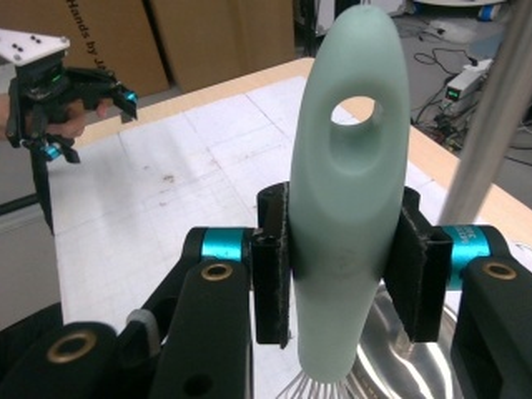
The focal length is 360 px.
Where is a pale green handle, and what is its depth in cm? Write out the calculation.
Position in the image: (349, 158)
Opposite edges: (290, 186), (399, 201)
Apparent size = sqrt((399 - 290)^2 + (201 - 186)^2) = 110 px
Physical size ≈ 2.4 cm
Depth = focal length * physical size / apparent size = 360 * 2.4 / 110 = 7.9 cm
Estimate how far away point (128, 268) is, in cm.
44.7
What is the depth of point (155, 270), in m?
0.44
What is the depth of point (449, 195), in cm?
20.2
